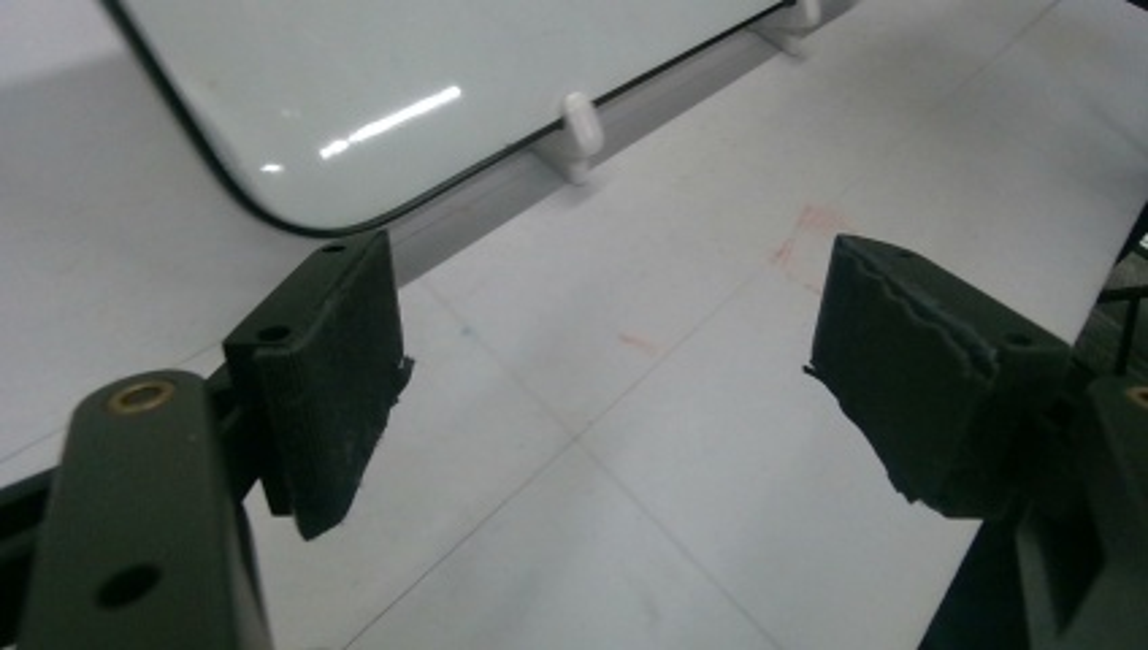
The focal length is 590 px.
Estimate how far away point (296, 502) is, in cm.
7.9
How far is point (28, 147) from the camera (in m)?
0.20
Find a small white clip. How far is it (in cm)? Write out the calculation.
Pixel: (567, 147)
Endpoints: (556, 170), (594, 107)
Size in the image = √((594 − 556)² + (170 − 107)²) = 74 px
True size ≈ 3.0 cm
Distance = focal length × true size ÷ size in the image = 590 × 3.0 ÷ 74 = 23.9 cm
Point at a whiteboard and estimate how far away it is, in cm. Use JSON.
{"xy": [353, 98], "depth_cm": 16.6}
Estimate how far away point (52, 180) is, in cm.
19.5
